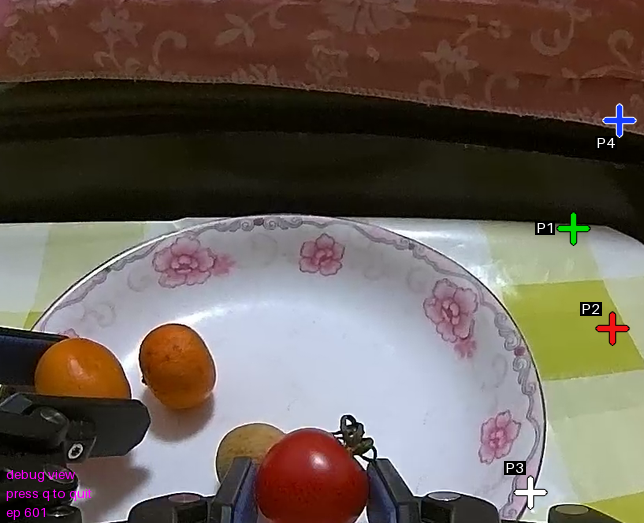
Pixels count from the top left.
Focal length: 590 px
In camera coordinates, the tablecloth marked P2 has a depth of 237 mm.
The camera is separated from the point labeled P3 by 142 mm.
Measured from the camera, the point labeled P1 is 285 mm away.
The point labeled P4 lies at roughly 263 mm from the camera.
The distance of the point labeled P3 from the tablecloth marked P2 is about 125 mm.
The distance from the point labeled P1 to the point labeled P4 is 62 mm.
